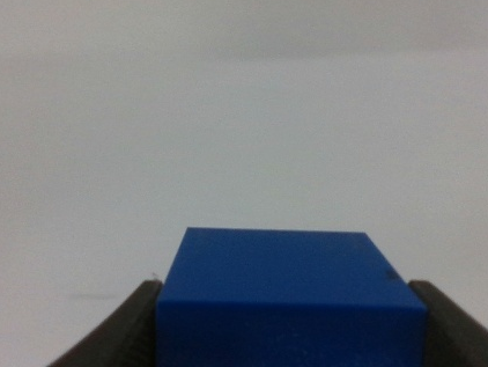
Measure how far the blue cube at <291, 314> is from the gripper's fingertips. 0.2 in.
